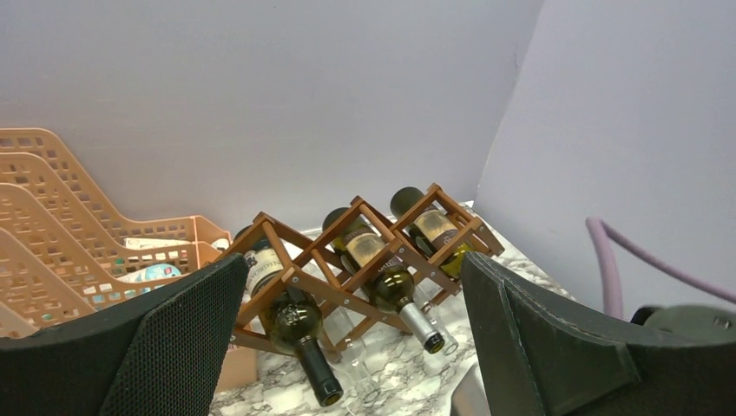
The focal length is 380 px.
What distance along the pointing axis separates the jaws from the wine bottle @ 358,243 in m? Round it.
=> About 0.26 metres.
